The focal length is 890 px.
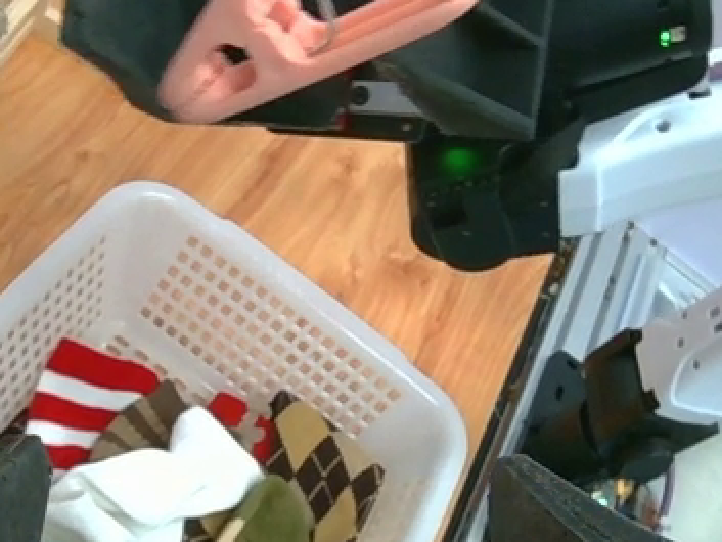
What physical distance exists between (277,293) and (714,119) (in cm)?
26.7

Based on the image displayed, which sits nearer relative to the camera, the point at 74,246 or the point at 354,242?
the point at 74,246

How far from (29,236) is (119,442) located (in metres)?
0.169

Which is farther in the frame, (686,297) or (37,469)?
(686,297)

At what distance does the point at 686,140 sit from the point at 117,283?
34.2 cm

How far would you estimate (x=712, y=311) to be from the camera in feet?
1.806

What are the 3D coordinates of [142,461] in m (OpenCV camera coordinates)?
(-0.116, 0.100, 0.451)

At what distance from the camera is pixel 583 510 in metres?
0.114

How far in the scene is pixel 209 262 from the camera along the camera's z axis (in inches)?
21.27

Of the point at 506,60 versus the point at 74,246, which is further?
the point at 74,246

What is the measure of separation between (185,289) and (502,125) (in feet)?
1.187

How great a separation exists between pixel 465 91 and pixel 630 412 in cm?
43.0

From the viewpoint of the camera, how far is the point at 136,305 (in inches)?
22.44

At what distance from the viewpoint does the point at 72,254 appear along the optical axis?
48.0 centimetres

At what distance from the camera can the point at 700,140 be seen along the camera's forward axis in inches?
14.33

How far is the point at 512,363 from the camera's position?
74.4cm

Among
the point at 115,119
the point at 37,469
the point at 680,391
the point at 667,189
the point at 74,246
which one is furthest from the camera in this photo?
the point at 115,119

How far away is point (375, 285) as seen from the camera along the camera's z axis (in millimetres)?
718

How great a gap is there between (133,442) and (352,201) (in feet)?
1.034

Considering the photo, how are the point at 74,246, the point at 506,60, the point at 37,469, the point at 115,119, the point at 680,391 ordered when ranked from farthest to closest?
1. the point at 115,119
2. the point at 680,391
3. the point at 74,246
4. the point at 506,60
5. the point at 37,469

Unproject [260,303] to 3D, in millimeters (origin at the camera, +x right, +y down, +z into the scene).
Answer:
(-63, 21, 546)

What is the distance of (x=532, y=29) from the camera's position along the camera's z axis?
0.781 feet

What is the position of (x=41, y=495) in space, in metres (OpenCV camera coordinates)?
(-0.054, 0.038, 0.141)
